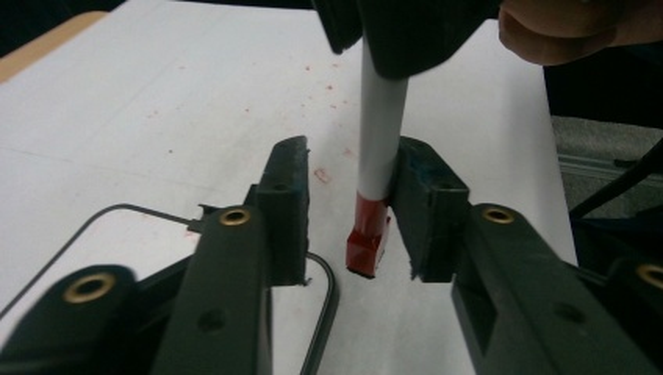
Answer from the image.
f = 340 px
Operator: Q: distance between point (x=584, y=189) and point (x=412, y=147)? Measure in centimeters. A rough figure will do.
Robot: 113 centimetres
Operator: Let me know the depth of point (x=330, y=172). Measure in centimeters. A rough figure will do.
Robot: 23 centimetres
Operator: Point (x=412, y=147) or point (x=584, y=189): which one is farther away from the camera?
Robot: point (x=584, y=189)
Operator: distance from camera to point (x=551, y=222)? Measure in centimeters. A rough figure will do.
Robot: 20 centimetres
